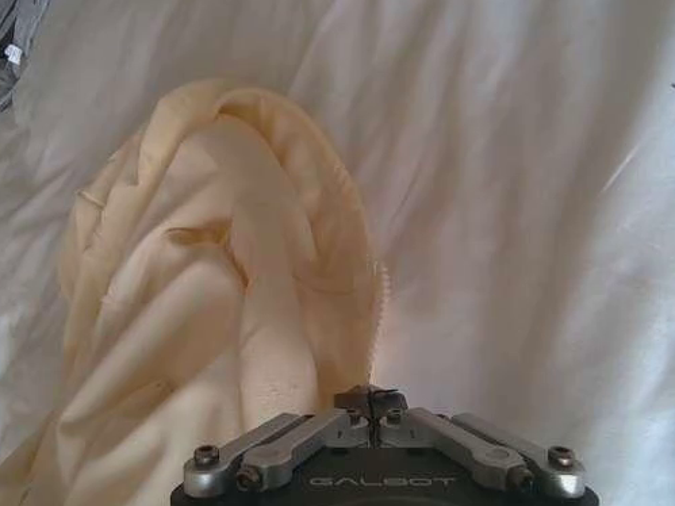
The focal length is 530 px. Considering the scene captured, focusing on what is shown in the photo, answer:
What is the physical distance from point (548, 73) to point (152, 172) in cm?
26.8

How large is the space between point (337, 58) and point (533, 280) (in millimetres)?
180

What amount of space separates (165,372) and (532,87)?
0.241m

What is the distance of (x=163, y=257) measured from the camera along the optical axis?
0.327 meters

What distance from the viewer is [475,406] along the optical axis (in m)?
0.196

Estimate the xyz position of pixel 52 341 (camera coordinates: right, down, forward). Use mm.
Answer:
(-265, 83, 487)

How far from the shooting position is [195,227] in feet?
1.102

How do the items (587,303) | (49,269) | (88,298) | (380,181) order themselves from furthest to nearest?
(49,269) > (88,298) > (380,181) > (587,303)

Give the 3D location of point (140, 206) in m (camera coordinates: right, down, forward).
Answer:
(-0.141, -0.033, 0.379)

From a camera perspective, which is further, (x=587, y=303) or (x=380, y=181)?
(x=380, y=181)

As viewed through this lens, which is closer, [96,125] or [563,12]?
[563,12]

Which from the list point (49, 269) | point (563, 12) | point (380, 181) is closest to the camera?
point (563, 12)

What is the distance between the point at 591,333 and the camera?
17.0 cm

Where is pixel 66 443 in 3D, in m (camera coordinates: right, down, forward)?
(-0.151, 0.106, 0.290)

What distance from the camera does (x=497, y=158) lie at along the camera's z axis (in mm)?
217

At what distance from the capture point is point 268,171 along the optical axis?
29.8cm

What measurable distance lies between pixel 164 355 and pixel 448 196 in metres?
0.184

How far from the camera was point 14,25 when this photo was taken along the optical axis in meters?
0.952

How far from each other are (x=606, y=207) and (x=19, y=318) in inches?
23.43

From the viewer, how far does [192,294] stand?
0.294 metres

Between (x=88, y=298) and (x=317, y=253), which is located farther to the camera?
(x=88, y=298)

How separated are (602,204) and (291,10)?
24.8cm

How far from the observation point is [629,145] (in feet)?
0.583
